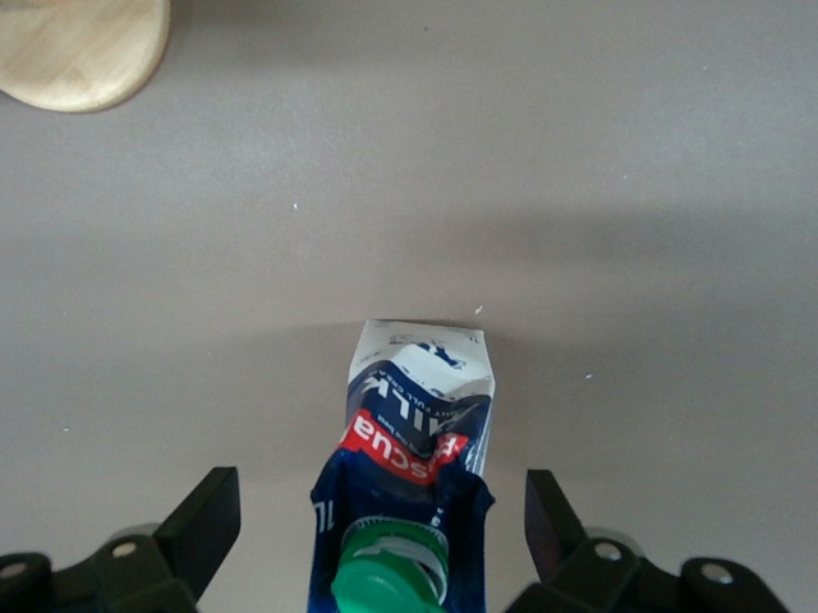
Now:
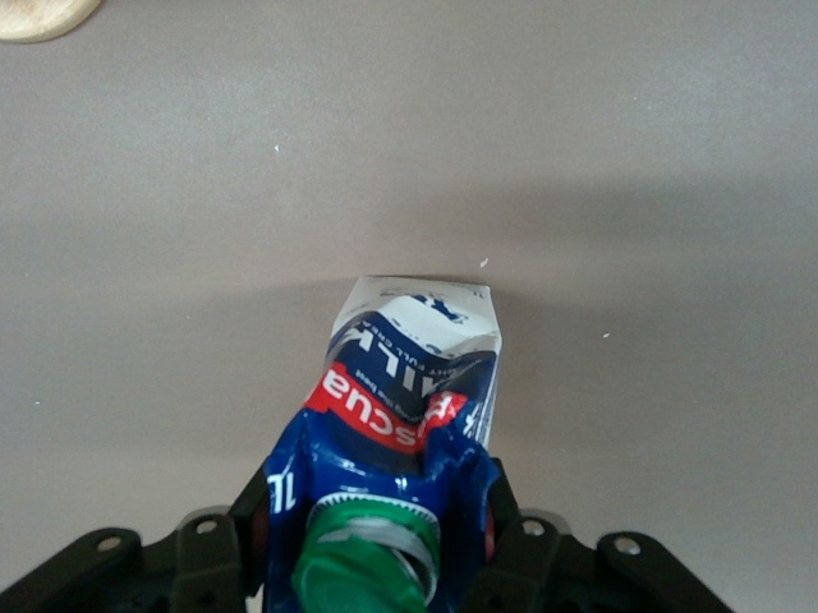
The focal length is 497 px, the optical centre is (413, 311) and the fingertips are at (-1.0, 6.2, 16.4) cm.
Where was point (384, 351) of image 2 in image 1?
[397, 397]
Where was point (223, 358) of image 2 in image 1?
[240, 391]
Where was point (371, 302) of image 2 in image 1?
[383, 350]
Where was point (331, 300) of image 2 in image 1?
[340, 341]
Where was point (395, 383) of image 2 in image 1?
[408, 425]
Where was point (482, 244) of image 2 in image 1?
[477, 291]
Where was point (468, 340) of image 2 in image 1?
[466, 384]
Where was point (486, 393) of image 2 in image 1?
[482, 431]
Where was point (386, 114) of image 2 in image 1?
[393, 178]
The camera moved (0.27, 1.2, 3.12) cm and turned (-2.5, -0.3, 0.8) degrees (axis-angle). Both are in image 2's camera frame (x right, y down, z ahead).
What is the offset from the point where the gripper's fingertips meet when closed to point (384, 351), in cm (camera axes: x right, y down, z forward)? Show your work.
In image 1: (397, 397)
Lens distortion: small
Corrected for the turn = (397, 397) rotated by (2.5, 0.3, -0.8) degrees = (401, 375)
Shift in y = 375 - 351 = 24 px
Pixels from centre = 375 - 311 = 64 px
Depth = (focal length * move down - pixels from centre * move ahead) / shift = (497 * 1.2 - 64 * 3.12) / 24 = (596.4 - 199.68) / 24 = 396.72 / 24 = 16.5 cm
Right of the camera = (x - centre x) * depth / focal length = (384 - 413) * 16.5 / 497 = -1.0 cm
Down from the camera = (y - centre y) * depth / focal length = (351 - 311) * 16.5 / 497 = 1.3 cm
Offset = (right, down, depth) - fingertips = (-1.0, 1.3, 16.5) - (-1.0, 6.2, 16.4) = (0.0, -4.9, 0.1) cm
Would the fingertips close on that exact spot? no
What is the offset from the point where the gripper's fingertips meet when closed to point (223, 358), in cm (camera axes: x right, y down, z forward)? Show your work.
In image 1: (240, 391)
Lens distortion: small
Corrected for the turn = (240, 391) rotated by (2.5, 0.3, -0.8) degrees = (245, 371)
Shift in x = 245 - 223 = 22 px
Pixels from centre = 245 - 413 = -168 px
Depth = (focal length * move right - pixels from centre * move ahead) / shift = (497 * 0.27 - (-168) * 3.12) / 22 = (134.19 - (-524.16)) / 22 = 658.35 / 22 = 29.9 cm
Right of the camera = (x - centre x) * depth / focal length = (223 - 413) * 29.9 / 497 = -11.4 cm
Down from the camera = (y - centre y) * depth / focal length = (358 - 311) * 29.9 / 497 = 2.8 cm
Offset = (right, down, depth) - fingertips = (-11.4, 2.8, 29.9) - (-1.0, 6.2, 16.4) = (-10.4, -3.4, 13.5) cm
Would the fingertips close on that exact spot? no
